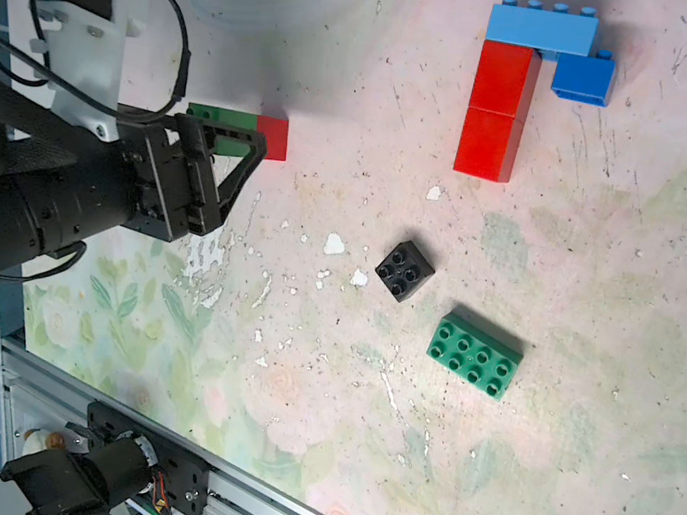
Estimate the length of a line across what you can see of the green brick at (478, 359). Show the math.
Real size ≈ 6.3 cm
Endpoints: (434, 332), (511, 379)
Apparent size = sqrt((511 - 434)^2 + (379 - 332)^2) = 90 px
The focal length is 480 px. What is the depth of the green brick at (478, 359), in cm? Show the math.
Distance = focal length * real size / apparent size = 480 * 6.3 / 90 = 33.6 cm
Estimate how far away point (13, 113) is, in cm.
20.2
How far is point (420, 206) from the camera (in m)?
0.371
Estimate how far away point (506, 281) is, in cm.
35.1
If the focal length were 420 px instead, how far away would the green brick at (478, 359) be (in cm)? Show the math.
Distance = focal length * real size / apparent size = 420 * 6.3 / 90 = 29.4 cm
